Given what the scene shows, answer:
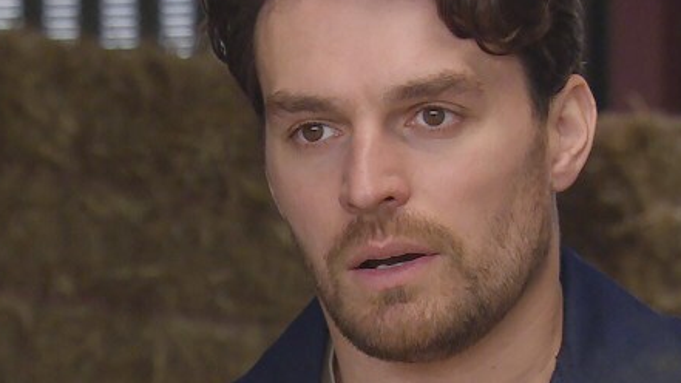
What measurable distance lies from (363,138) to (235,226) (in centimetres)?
171

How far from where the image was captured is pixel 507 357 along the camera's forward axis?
2234mm

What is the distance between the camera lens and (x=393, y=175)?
208cm

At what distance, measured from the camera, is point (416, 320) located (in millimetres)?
2115

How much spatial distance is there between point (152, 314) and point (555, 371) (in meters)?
1.67

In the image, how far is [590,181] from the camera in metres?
3.92

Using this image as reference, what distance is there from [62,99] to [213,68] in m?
0.32

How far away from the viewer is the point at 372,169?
2066mm

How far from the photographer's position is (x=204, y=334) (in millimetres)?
3747

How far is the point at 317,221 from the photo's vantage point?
2.15 meters

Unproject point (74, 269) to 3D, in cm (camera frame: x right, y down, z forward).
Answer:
(-52, 15, 369)

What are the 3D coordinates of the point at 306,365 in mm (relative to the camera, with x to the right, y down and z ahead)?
(-43, 218, 2354)

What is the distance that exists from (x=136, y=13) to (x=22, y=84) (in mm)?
2828

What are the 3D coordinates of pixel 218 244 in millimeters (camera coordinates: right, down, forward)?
(-246, 107, 3770)

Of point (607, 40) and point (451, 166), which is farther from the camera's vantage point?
point (607, 40)

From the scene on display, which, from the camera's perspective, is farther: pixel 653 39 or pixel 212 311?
pixel 653 39

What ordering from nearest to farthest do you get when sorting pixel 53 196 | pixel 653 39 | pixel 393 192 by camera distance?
pixel 393 192, pixel 53 196, pixel 653 39

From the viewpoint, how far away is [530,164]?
220cm

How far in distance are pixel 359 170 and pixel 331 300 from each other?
0.18m

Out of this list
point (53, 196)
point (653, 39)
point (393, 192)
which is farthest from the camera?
point (653, 39)

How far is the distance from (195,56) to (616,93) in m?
2.91

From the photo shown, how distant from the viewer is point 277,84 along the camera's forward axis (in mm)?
2173

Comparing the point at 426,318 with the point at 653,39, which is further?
the point at 653,39
